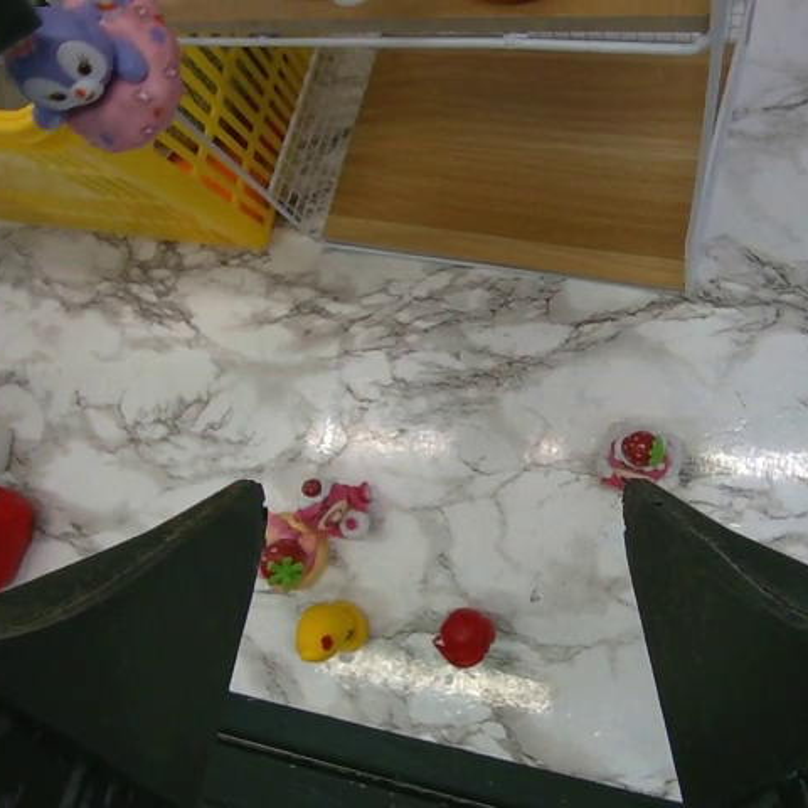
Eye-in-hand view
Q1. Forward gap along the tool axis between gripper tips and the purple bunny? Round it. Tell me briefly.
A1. 0.14 meters along the approach axis.

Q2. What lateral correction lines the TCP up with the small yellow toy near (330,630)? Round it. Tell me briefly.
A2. It comes to 0.08 meters left.

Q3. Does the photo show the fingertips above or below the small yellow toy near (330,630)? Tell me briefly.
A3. In the photo, the fingertips are above the small yellow toy near (330,630).

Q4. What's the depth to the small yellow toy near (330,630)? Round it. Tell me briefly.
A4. Approximately 0.44 meters.

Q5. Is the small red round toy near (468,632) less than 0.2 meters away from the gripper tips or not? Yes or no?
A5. no

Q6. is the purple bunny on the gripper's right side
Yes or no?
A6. no

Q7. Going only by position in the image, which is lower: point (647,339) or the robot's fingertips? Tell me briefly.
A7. The robot's fingertips are lower in the image.

